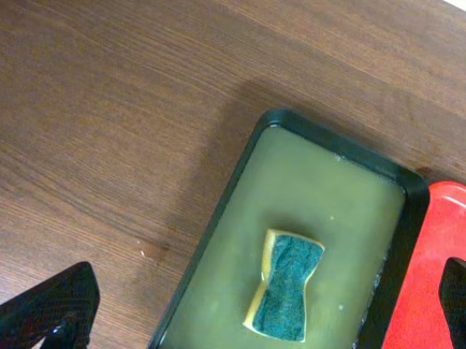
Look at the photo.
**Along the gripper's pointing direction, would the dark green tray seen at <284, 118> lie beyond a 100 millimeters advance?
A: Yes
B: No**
A

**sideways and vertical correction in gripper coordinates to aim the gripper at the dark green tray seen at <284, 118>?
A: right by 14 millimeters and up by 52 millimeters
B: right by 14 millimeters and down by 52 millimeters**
B

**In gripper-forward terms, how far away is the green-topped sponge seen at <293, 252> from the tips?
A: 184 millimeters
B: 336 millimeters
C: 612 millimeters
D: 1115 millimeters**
A

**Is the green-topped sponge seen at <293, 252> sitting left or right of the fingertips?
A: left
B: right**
B

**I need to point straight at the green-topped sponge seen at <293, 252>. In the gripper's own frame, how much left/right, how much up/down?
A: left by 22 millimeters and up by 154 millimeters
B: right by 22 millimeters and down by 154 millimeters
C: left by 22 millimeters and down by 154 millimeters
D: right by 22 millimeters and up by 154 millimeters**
B

